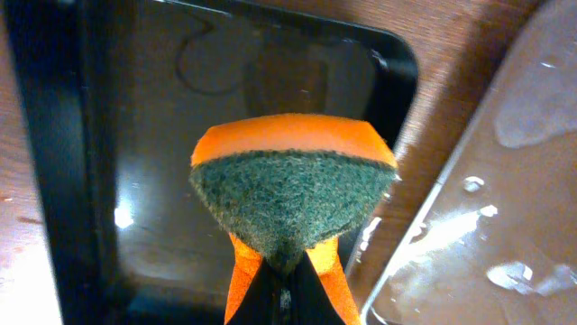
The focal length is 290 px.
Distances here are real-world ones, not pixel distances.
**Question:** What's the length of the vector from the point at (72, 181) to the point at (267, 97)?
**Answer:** The point at (267, 97) lies at a distance from the point at (72, 181) of about 0.133m.

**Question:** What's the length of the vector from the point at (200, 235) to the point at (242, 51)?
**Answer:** The point at (242, 51) lies at a distance from the point at (200, 235) of about 0.139m.

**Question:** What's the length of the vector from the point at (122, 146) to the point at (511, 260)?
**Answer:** The point at (511, 260) lies at a distance from the point at (122, 146) of about 0.310m.

